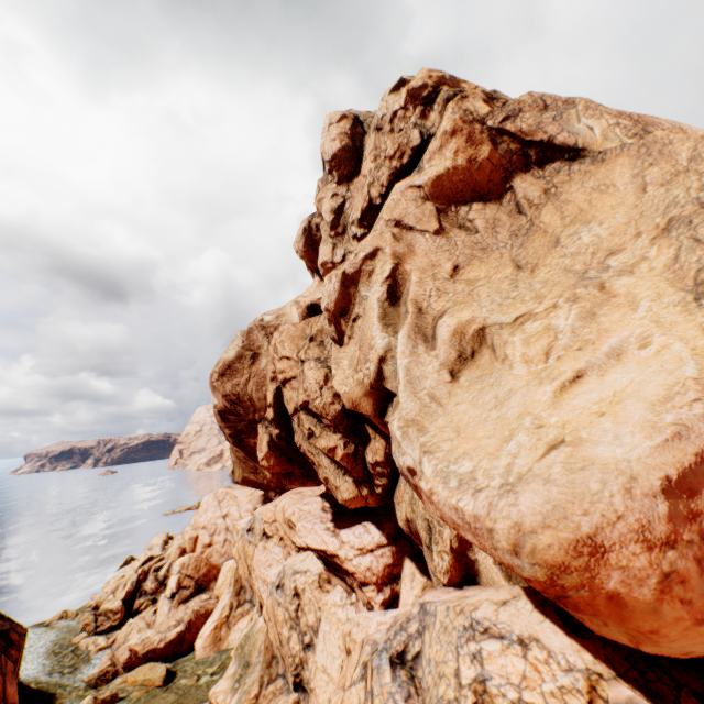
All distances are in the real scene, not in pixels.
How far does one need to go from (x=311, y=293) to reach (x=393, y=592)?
18.1 meters

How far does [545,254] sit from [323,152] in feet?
39.7

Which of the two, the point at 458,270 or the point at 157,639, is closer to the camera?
the point at 458,270

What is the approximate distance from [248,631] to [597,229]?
96.4ft

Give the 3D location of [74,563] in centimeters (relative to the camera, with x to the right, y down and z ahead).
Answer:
(-4078, 3109, 5169)

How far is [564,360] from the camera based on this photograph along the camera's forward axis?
7023 millimetres

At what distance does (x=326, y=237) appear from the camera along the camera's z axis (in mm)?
18984

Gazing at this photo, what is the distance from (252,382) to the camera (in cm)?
2700

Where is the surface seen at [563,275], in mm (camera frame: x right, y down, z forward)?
(5574, -2012, 9266)

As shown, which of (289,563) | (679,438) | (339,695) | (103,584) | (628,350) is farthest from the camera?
(103,584)

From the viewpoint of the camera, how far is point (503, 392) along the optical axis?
23.9 ft

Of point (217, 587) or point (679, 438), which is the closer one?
point (679, 438)

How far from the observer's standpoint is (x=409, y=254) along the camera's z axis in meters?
11.9

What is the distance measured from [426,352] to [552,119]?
1297cm

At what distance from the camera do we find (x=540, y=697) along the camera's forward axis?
21.1 feet

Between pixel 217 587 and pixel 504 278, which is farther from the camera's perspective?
pixel 217 587

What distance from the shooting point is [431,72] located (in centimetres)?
1755

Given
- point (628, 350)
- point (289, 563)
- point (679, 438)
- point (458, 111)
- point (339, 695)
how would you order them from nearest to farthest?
point (679, 438) → point (628, 350) → point (339, 695) → point (458, 111) → point (289, 563)

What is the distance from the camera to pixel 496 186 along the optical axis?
13727 millimetres

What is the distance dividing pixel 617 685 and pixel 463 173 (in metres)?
14.7

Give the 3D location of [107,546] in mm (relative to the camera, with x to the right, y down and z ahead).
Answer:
(-40415, 32060, 58125)

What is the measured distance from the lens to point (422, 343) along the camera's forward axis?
9094 mm

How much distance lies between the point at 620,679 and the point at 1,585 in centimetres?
6919
